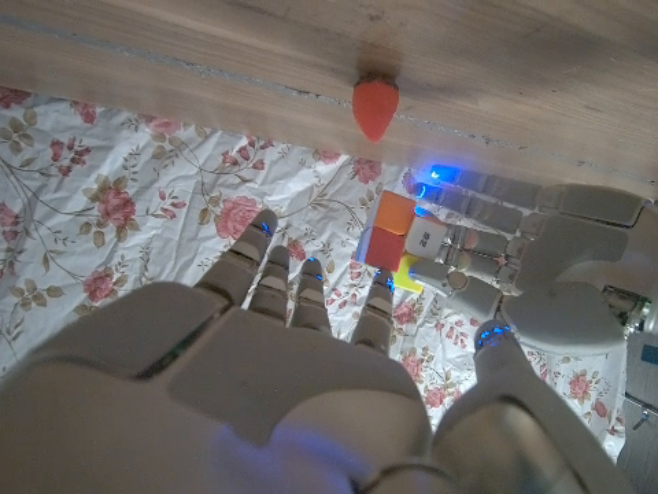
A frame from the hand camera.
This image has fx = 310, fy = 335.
The spot at (606, 80) is how far from the camera (centimeters)?
21.7
I want to know how far the spot at (228, 52) is from the camera. Answer in centimeters.
27.0
What depth does the camera see the spot at (309, 180) at (centimeters)?
60.5
How far from the camera would you say the spot at (474, 132) is (centimeters)?
37.2
Can you tell how far the spot at (229, 128) is from the camera (centimeters)?
53.2
the spot at (285, 135) vs the spot at (562, 395), which is further away
spot at (562, 395)
So how far is the spot at (309, 180) from the spot at (228, 52) (centimeters)?
34.0
